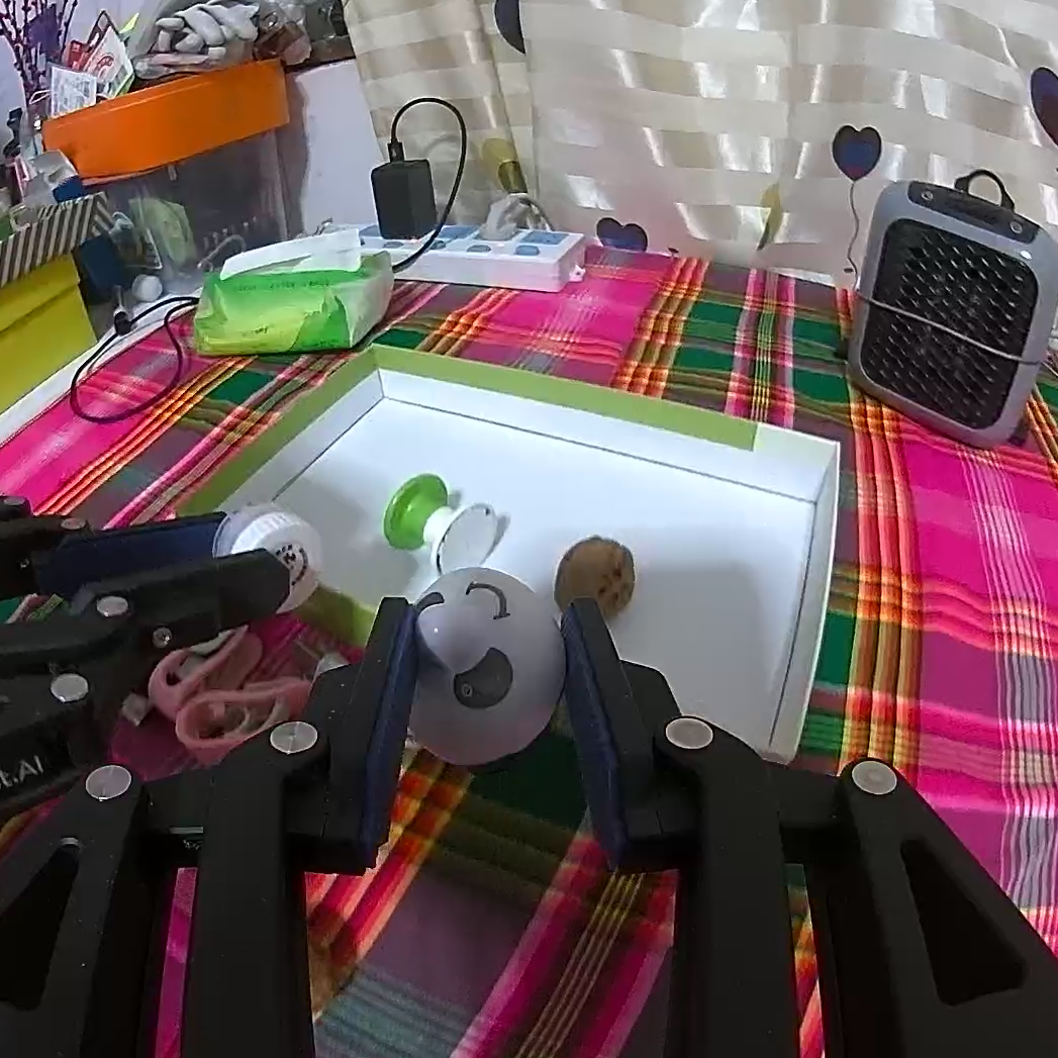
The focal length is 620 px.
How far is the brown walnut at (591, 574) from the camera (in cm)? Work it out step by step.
Physical span ~ 2.8 cm
Edge pixels: (558, 565), (634, 586)
Apparent span = sqrt((634 - 558)**2 + (586 - 565)**2) = 79 px
Distance from the camera = focal length * physical span / apparent span = 620 * 2.8 / 79 = 22.0 cm
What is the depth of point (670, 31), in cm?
37.7
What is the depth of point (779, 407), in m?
0.315
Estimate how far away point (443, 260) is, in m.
0.480
